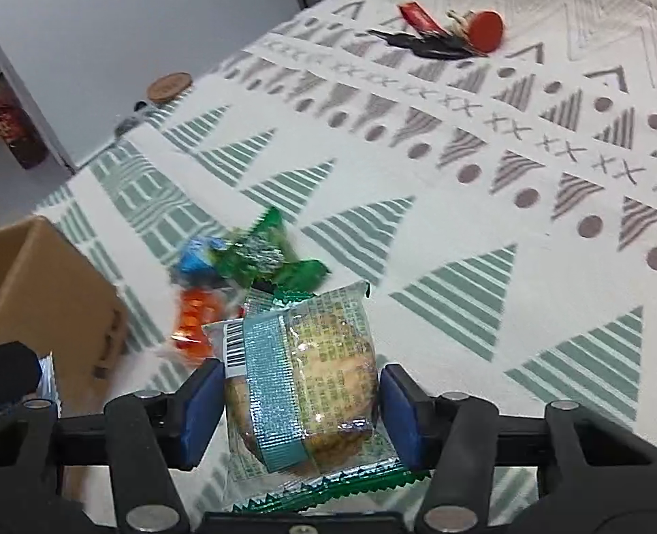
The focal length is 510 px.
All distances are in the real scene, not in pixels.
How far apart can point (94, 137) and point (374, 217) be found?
1.312m

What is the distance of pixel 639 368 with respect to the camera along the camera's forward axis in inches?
7.93

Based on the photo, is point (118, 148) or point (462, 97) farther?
point (118, 148)

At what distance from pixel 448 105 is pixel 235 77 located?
0.256 m

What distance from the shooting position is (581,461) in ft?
0.224

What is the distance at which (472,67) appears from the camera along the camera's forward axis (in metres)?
0.416

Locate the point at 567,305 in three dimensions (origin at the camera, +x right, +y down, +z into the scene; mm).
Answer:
(121, 20, 238)

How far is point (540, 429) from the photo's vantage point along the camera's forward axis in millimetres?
86

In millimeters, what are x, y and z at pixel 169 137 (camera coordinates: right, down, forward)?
(-160, -130, 482)

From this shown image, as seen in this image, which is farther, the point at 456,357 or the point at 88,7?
the point at 88,7

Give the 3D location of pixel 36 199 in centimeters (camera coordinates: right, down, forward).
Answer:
(-96.1, -21.6, 146.8)

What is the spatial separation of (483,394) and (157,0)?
1.461 metres

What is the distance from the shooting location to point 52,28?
1.118 meters

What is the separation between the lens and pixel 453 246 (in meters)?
0.289

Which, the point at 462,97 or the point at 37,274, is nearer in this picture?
the point at 37,274

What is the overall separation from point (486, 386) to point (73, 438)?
0.188 meters

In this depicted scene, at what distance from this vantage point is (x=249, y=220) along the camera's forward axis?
0.362m

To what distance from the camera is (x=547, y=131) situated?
33.1 centimetres

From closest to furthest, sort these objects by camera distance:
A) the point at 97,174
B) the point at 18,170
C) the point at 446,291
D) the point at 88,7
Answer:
the point at 446,291
the point at 97,174
the point at 88,7
the point at 18,170

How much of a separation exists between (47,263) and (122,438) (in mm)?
214

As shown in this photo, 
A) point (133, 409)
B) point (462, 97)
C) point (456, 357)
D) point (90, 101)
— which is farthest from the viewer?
point (90, 101)

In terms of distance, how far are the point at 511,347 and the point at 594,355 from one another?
0.137ft

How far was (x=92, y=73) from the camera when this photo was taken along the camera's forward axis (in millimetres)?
1263
